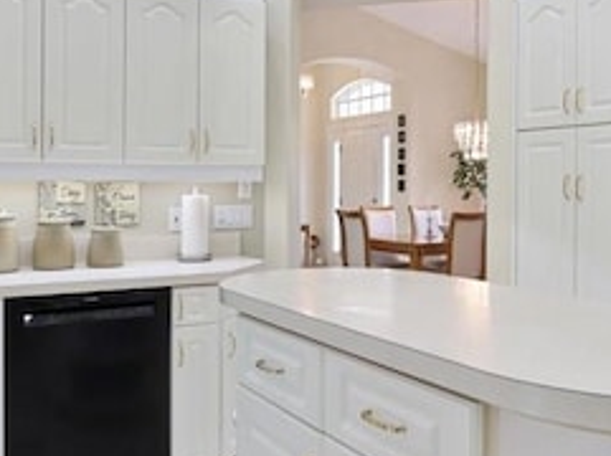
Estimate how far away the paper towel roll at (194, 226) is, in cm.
329.1
